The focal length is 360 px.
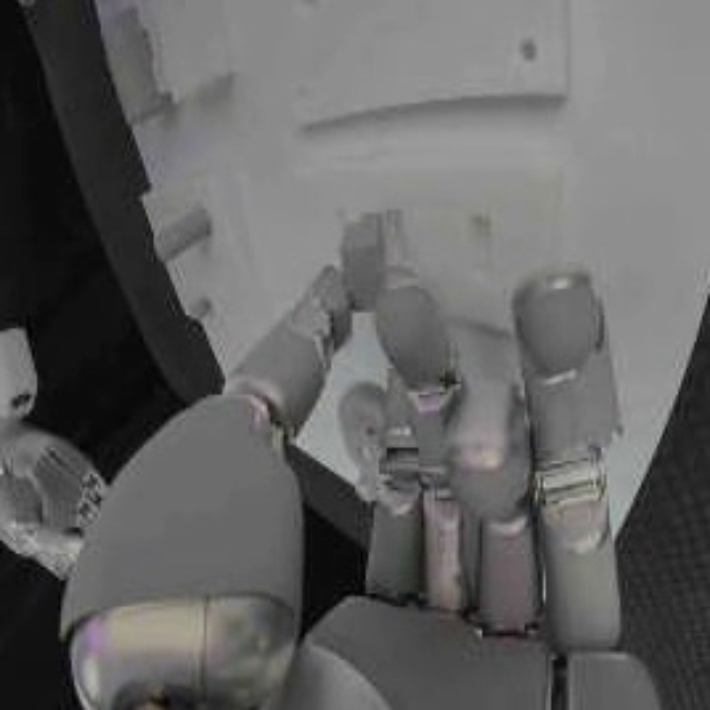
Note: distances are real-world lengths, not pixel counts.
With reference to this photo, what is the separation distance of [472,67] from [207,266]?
0.216 meters

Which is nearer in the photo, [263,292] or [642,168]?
[642,168]

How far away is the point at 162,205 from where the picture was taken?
0.263m

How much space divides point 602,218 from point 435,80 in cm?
6.3

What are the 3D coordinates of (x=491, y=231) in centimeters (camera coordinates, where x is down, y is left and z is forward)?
(-3.4, -4.6, 11.6)

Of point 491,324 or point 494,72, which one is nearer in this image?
point 494,72

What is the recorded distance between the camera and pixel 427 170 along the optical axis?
11.9 centimetres

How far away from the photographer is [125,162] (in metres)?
0.314

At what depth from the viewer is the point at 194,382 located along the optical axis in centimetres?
49.7

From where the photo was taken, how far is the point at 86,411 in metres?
0.976

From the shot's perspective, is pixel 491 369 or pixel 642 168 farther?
pixel 491 369

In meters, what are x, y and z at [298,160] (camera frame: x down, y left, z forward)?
(-0.077, 0.028, 0.168)

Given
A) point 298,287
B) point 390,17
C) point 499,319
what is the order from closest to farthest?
point 390,17 < point 499,319 < point 298,287

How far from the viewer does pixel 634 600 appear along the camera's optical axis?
0.499ft

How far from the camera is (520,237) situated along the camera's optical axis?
10.9 centimetres

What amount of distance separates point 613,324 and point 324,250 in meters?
0.131

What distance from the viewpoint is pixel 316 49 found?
4.84 inches

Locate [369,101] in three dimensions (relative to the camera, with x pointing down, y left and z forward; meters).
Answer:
(-0.074, -0.005, 0.121)

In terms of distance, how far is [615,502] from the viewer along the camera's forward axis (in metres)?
0.133

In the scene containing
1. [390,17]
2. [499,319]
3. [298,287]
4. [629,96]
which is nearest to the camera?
[629,96]

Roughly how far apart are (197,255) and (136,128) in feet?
0.391

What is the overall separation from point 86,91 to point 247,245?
0.309 meters
